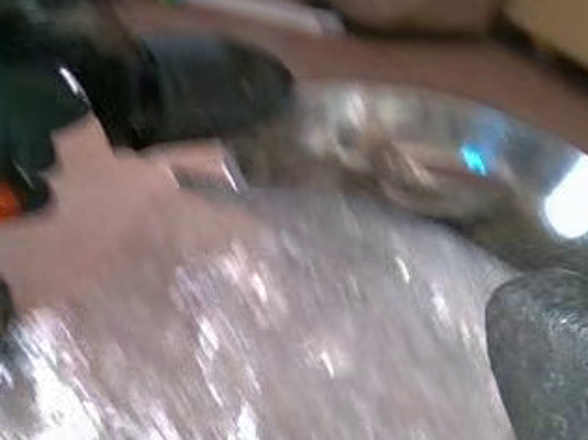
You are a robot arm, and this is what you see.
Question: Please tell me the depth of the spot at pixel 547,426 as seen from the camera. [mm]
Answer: 86 millimeters

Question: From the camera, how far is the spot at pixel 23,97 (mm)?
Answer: 173 millimeters

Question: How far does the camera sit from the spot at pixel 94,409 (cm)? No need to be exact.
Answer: 16 centimeters

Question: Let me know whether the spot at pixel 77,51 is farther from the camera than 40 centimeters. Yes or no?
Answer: No

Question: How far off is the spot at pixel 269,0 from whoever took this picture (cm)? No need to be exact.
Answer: 53 centimeters

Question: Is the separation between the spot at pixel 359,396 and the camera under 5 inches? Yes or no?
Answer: No

